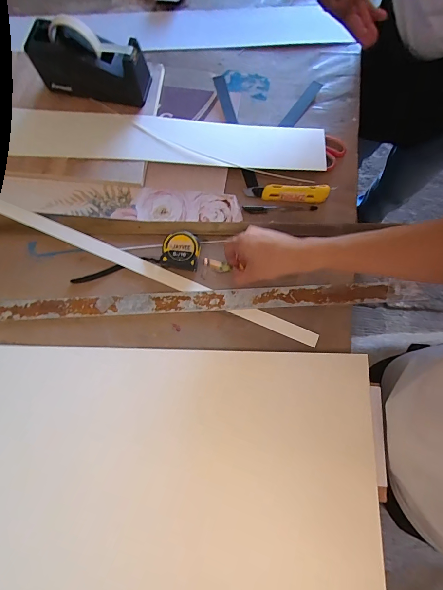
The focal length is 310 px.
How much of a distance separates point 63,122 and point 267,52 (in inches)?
18.44

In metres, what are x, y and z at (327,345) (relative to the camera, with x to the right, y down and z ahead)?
(0.187, 0.090, 0.550)

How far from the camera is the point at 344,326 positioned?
561 millimetres

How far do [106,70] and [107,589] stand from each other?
38.34 inches

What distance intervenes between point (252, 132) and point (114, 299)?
42.9 centimetres

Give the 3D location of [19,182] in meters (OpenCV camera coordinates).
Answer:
(-0.395, -0.222, 0.610)

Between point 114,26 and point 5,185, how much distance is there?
46.5cm

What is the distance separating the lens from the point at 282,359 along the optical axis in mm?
552

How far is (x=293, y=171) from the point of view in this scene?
609mm

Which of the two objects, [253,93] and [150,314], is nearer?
[150,314]

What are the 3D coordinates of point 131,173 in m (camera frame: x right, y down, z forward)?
(-0.174, -0.235, 0.599)

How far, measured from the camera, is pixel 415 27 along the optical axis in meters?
0.575

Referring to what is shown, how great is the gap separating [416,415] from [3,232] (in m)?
0.743

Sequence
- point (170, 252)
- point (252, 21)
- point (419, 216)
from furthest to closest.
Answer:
point (419, 216), point (252, 21), point (170, 252)

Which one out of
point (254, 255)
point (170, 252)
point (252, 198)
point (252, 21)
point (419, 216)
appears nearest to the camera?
point (254, 255)

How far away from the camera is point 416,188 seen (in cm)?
97.0

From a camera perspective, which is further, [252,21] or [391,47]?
[252,21]

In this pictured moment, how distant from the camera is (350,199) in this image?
24.29 inches

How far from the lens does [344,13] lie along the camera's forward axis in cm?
41.9

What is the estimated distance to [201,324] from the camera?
0.563 meters

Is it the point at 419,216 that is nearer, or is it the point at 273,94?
the point at 273,94

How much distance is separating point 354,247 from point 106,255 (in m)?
0.426

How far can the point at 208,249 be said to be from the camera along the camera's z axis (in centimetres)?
60.1
